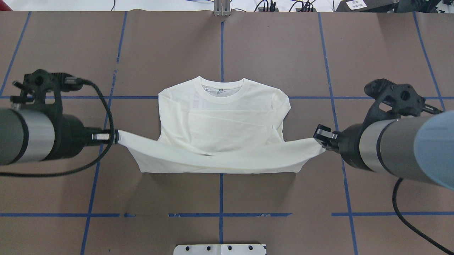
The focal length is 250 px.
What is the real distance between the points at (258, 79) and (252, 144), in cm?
25.9
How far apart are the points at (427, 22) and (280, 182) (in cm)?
93.1
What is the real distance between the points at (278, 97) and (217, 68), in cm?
25.6
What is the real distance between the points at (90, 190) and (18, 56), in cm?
61.6
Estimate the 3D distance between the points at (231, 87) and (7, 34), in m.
0.91
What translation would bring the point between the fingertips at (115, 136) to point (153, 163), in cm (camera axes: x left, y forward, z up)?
-3.1, 16.9, -8.4
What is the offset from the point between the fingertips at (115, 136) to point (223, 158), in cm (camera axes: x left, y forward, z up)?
-23.2, 11.0, -6.0
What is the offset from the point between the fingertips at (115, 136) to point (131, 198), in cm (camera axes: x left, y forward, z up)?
5.7, 23.4, -20.0
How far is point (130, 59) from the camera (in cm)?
94.5
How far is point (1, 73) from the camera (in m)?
0.91
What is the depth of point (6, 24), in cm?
99.2
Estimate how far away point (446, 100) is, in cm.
90.2
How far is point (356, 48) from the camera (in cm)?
98.0
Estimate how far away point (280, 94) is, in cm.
89.5
